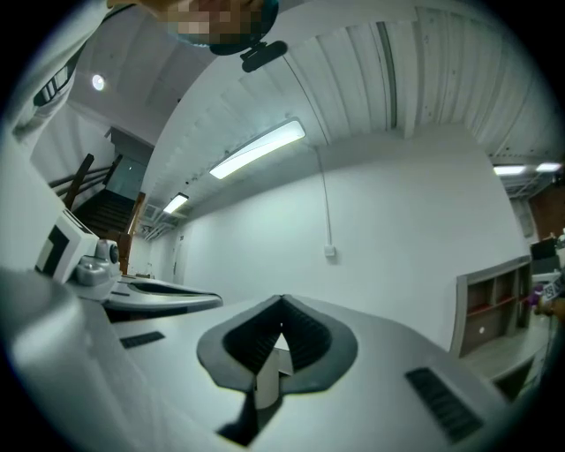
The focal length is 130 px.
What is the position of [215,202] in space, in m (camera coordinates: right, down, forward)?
(-1.288, -0.492, 2.358)

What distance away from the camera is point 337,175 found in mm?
1253

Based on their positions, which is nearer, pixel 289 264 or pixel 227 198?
pixel 289 264

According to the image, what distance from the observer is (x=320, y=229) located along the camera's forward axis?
1.203 meters

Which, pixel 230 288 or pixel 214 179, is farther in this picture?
pixel 214 179

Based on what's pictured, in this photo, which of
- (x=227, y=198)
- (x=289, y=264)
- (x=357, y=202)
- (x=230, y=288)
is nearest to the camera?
(x=357, y=202)

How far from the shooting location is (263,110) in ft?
3.354

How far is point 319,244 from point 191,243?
104.15 inches

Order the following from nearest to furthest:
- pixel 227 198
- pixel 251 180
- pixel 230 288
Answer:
pixel 230 288, pixel 251 180, pixel 227 198

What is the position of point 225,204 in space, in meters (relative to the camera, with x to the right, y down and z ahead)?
(-0.989, -0.411, 2.150)

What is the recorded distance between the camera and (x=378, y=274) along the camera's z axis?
864mm

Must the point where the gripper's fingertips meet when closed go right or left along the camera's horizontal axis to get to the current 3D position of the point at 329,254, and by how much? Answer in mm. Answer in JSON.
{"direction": "right", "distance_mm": 386}

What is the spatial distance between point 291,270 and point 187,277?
7.641 ft

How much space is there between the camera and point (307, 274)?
1.147m

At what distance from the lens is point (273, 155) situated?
160.4 cm

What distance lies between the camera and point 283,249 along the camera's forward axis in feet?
4.403

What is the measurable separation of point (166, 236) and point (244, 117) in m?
4.780

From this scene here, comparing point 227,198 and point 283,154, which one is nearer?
point 283,154

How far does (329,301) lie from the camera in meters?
0.988

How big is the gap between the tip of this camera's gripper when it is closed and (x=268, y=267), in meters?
1.324

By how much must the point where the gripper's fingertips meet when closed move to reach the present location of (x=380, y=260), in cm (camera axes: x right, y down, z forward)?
(74.5, 19.5, 77.6)

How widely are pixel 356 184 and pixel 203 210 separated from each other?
276.1 centimetres

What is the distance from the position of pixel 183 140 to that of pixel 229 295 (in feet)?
6.647

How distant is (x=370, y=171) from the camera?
1086mm

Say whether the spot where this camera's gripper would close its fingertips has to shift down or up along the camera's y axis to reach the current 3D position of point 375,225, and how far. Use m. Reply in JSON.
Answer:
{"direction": "up", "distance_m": 0.077}

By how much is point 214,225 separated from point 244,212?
2.455 feet

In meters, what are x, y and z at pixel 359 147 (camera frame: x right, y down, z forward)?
(0.815, -0.866, 1.195)
